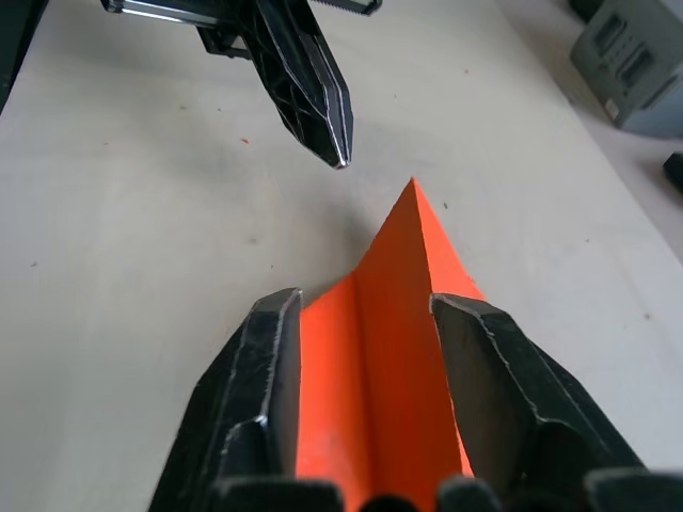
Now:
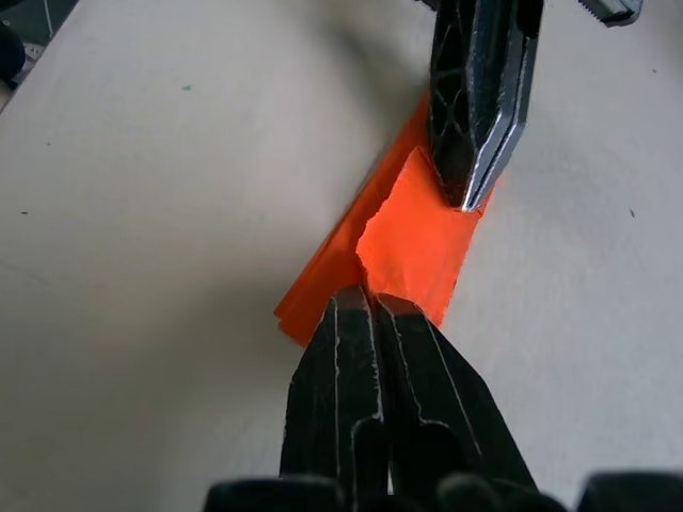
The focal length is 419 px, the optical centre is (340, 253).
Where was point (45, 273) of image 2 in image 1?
out of view
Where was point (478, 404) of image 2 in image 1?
on the gripper
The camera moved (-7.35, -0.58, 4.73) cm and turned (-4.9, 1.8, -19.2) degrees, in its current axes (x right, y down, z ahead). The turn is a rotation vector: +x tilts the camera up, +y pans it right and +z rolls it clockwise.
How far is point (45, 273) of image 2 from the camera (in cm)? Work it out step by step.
Same point in image 1: out of view, so can't triangulate
Depth ≈ 9.8 cm
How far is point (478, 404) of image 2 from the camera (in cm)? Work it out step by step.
Same point in image 1: it moves with the camera, so can't triangulate
Depth ≈ 6.3 cm
